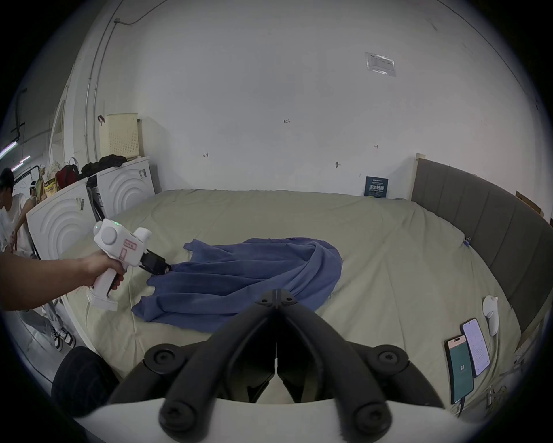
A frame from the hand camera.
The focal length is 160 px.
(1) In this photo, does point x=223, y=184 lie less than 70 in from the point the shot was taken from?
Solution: Yep.
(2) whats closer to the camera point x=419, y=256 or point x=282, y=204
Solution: Point x=419, y=256.
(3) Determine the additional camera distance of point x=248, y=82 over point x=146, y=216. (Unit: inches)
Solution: 5.0 in.
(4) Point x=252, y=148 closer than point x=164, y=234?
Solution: Nope.
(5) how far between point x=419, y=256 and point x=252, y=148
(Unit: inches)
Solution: 44.3 in.
